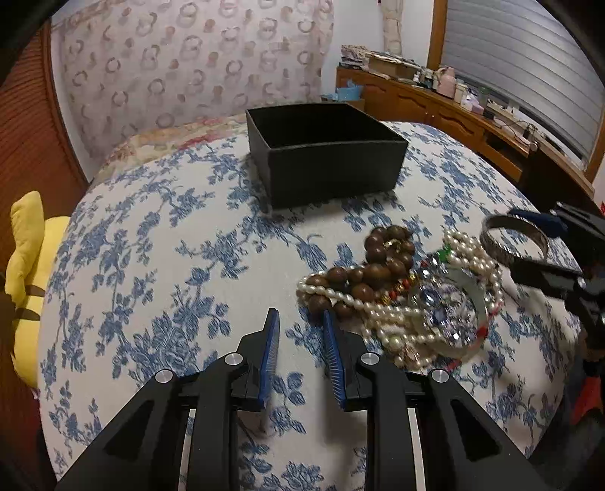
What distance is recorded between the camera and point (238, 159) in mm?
252

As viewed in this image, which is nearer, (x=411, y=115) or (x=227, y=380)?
(x=227, y=380)

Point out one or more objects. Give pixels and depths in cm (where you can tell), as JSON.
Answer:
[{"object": "yellow plush toy", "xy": [28, 260]}, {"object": "bed", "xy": [151, 264], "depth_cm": 15.6}, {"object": "black box", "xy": [325, 151], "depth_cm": 16.1}]

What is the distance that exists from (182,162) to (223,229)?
0.16 metres

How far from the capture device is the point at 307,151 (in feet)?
0.52

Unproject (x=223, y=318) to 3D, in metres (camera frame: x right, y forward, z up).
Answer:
(-0.048, 0.133, -0.037)

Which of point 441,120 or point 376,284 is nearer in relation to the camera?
point 376,284

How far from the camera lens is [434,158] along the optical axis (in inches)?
11.31

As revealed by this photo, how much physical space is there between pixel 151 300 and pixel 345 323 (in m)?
0.13

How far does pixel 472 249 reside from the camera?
0.16 metres

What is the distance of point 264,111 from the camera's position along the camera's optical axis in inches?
8.87

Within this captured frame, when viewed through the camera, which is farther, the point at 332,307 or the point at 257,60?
the point at 257,60

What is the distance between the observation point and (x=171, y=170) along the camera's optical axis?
0.793 ft

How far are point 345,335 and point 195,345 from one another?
0.09 metres

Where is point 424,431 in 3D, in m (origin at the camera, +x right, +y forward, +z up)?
(0.041, 0.053, -0.058)

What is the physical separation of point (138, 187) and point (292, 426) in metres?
0.29

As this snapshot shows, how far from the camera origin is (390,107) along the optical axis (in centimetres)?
137.3

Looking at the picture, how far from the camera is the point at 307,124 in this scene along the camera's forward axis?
0.25 meters
